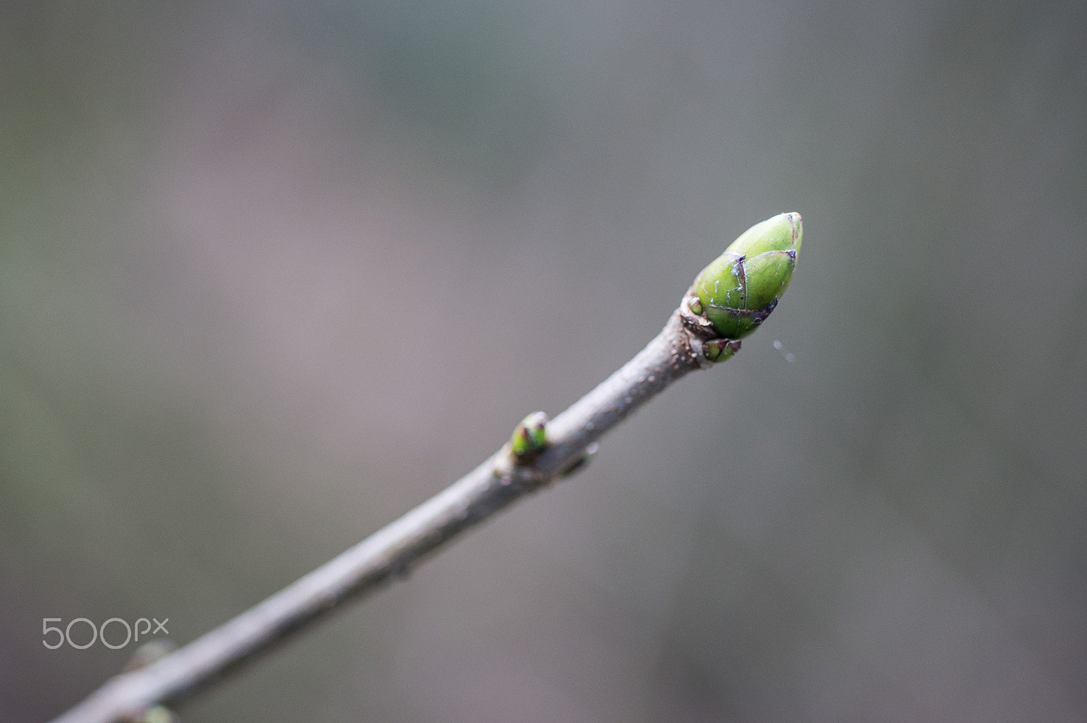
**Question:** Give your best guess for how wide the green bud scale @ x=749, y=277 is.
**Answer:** 0.5 centimetres.

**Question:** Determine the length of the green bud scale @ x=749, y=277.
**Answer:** 1.1 centimetres.

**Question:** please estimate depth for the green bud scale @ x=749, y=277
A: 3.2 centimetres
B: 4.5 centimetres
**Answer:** B

